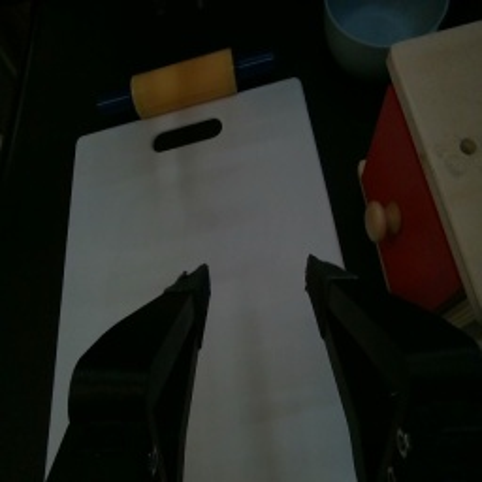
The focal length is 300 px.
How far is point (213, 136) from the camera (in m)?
0.319
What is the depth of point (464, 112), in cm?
17.0
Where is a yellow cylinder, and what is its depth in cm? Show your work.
Location: (211, 76)
Endpoints: (132, 98), (234, 70)
Apparent size = √((234 − 132)² + (98 − 70)²) = 106 px
Actual size ≈ 11.0 cm
Distance = focal length × actual size ÷ apparent size = 300 × 11.0 ÷ 106 = 31.1 cm
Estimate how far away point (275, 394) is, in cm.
23.0
